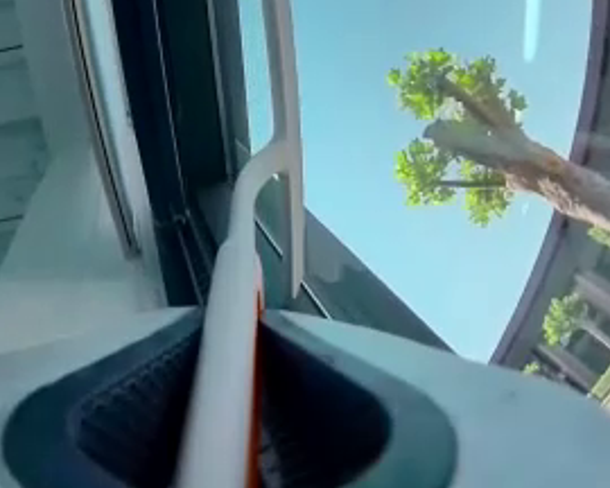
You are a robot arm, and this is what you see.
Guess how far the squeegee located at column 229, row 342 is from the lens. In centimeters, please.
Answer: 9.9 cm.
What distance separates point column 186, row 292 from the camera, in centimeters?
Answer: About 33.1 cm.
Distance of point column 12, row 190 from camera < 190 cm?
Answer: Yep.
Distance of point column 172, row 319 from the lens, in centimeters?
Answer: It's 10.0 cm away.
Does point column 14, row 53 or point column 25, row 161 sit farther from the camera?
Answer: Point column 25, row 161 sits farther back.
